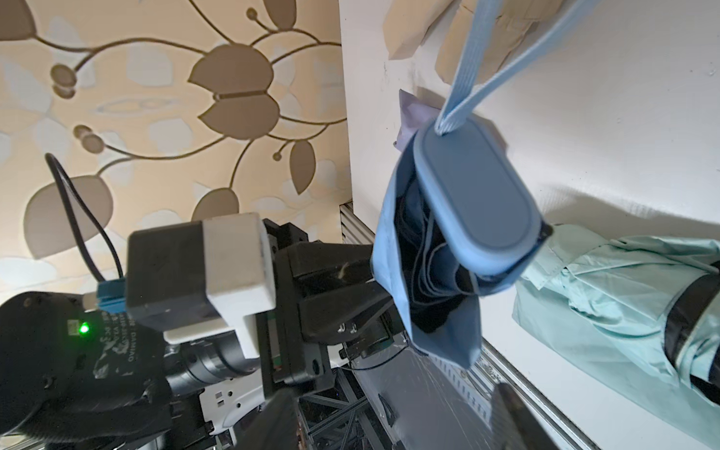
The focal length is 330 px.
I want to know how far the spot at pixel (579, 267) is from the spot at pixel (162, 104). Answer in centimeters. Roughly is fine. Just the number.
63
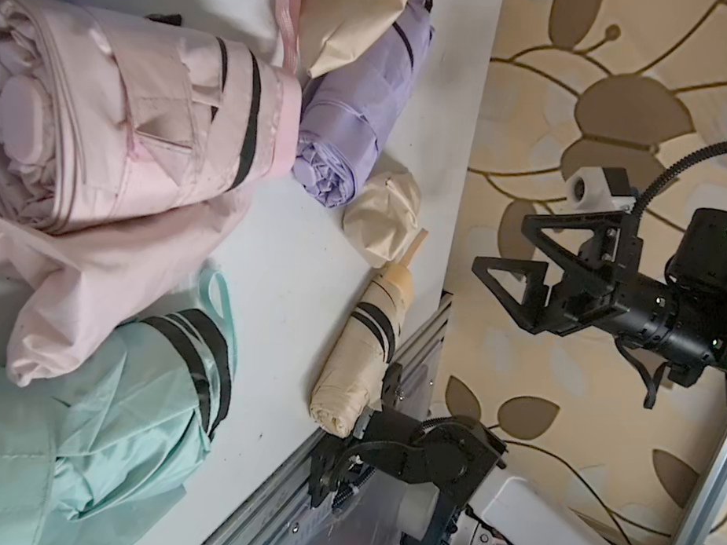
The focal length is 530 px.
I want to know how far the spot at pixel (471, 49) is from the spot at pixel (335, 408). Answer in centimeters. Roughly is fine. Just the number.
40
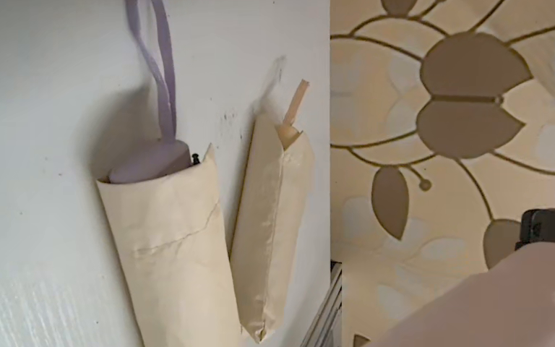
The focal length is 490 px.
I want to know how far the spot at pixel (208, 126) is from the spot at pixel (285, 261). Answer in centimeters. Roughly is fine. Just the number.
12
